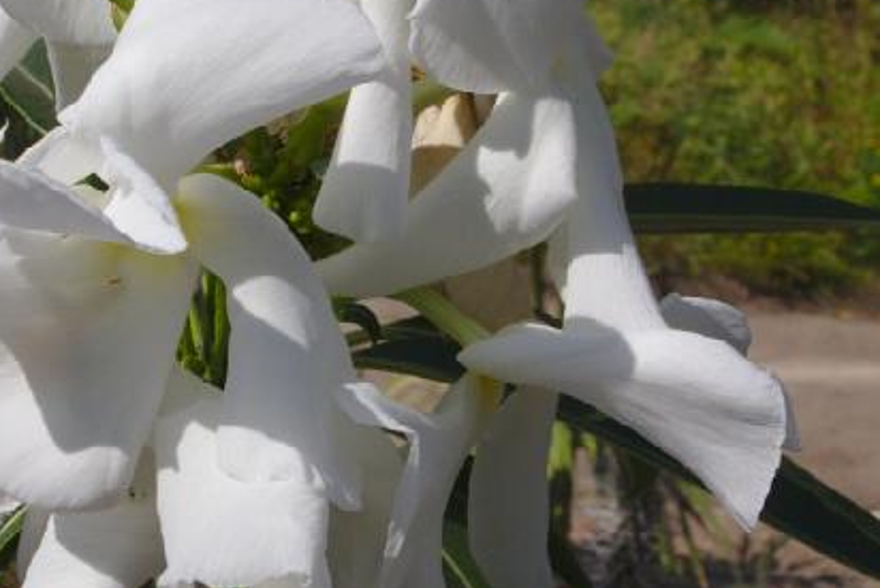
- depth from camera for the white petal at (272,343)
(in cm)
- 49.5 cm
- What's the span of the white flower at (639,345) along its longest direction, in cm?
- 10.5 cm
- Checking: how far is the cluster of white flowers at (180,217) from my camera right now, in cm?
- 51.1 cm
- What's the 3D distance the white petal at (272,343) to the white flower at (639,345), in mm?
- 80 mm
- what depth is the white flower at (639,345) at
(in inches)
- 19.9 in
